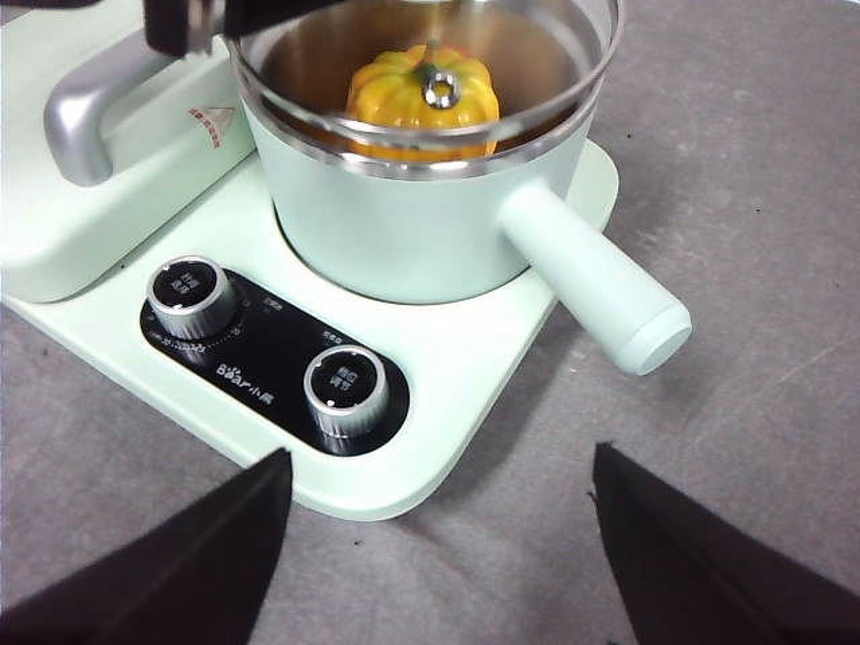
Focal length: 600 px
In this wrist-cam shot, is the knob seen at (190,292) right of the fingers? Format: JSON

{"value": false}

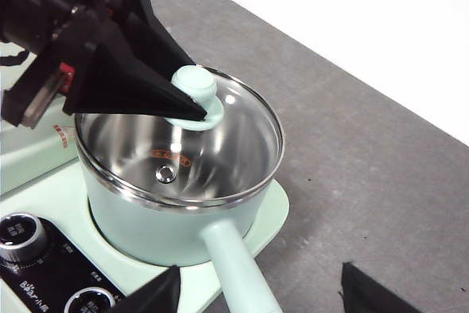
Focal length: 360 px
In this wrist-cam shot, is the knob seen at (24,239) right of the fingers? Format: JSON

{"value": false}

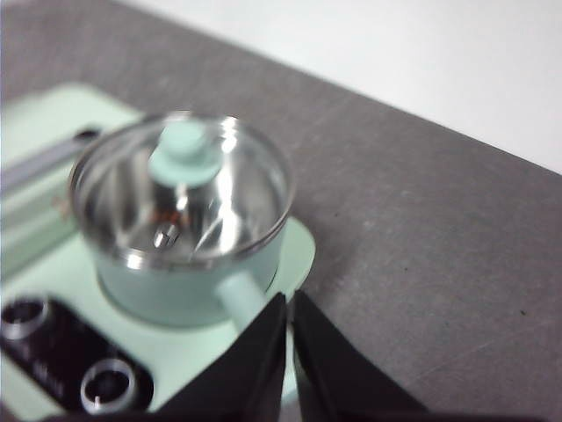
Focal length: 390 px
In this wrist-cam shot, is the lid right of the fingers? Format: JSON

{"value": false}

